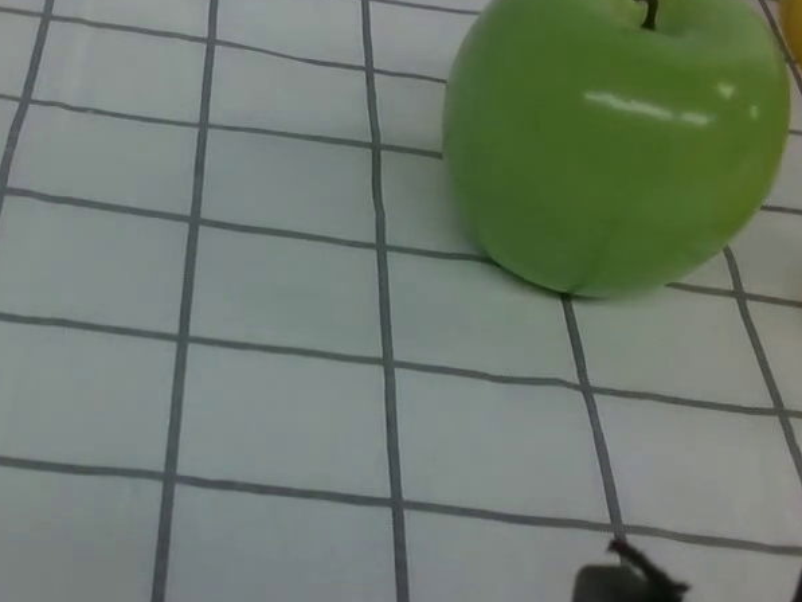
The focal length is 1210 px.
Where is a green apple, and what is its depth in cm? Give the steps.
Location: (617, 85)
Edge pixels: (450, 75), (771, 183)
Size in pixels = √((771 − 450)² + (183 − 75)²) = 339 px
Actual size ≈ 7.7 cm
Distance = focal length × actual size / size in pixels = 1210 × 7.7 / 339 = 27.5 cm
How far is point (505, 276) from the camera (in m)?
0.312
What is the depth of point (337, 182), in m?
0.326
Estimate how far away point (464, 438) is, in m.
0.273
